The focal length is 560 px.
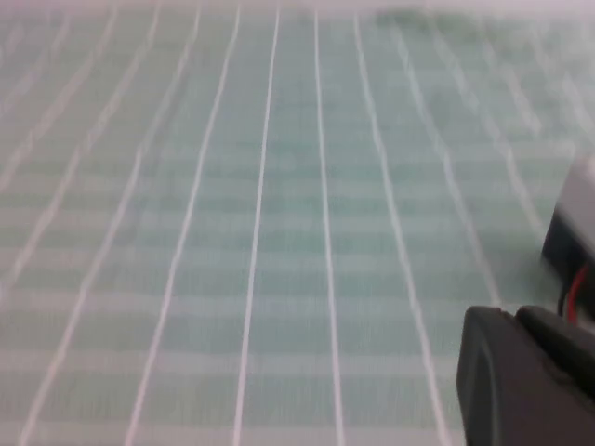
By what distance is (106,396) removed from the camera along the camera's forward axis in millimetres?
284

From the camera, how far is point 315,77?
563 mm

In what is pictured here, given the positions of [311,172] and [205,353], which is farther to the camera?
[311,172]

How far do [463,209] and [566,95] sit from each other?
215mm

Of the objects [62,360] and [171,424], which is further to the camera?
[62,360]

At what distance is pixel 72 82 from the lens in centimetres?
56.0

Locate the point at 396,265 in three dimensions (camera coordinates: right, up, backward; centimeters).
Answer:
(6.6, -2.2, -35.3)

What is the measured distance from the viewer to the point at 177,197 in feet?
1.356

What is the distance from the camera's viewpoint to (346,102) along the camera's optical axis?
1.714 ft

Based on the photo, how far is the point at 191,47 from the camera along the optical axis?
62.1 cm

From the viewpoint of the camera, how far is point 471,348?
109 mm

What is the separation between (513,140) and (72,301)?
355 millimetres

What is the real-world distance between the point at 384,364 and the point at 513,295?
95 mm

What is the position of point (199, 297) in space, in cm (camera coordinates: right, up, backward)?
(-5.5, -4.1, -33.5)

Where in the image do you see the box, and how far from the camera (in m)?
(575, 219), 0.316 m

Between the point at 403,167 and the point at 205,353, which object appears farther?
the point at 403,167

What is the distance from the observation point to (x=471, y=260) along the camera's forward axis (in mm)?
355

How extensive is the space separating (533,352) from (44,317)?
29.4 centimetres
